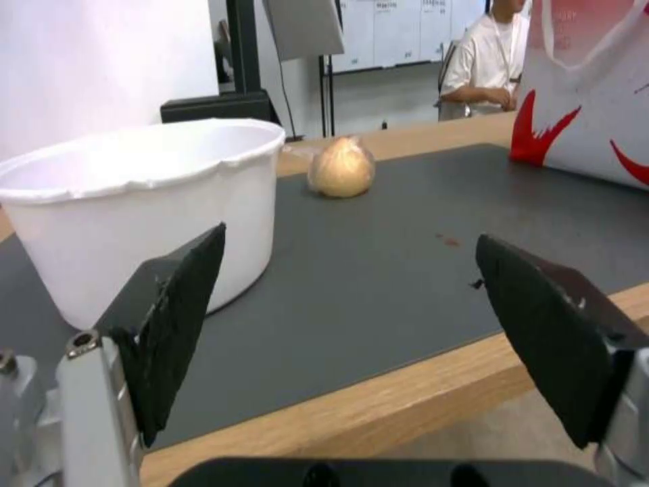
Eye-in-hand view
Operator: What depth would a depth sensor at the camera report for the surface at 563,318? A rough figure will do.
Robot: 84 millimetres
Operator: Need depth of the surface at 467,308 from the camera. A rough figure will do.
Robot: 246 millimetres
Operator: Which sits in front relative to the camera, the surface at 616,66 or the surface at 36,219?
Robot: the surface at 36,219
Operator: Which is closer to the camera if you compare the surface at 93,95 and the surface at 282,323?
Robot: the surface at 282,323
